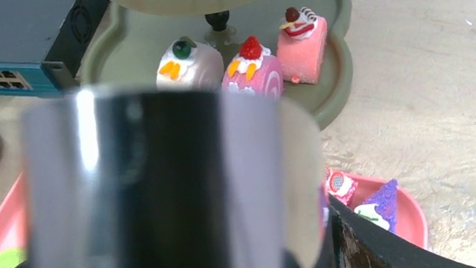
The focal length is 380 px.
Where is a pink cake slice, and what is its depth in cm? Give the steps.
Position in the image: (299, 51)
Edges: (277, 45), (323, 52)
Size in the image = √((323 − 277)² + (52 − 45)²) = 47 px
Real size ≈ 3.8 cm
Depth = focal length × real size / size in the image = 380 × 3.8 / 47 = 30.7 cm
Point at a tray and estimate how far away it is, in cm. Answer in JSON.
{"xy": [126, 51], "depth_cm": 37.5}
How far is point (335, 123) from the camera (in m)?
0.316
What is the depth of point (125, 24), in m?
0.395
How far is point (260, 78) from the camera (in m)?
0.279
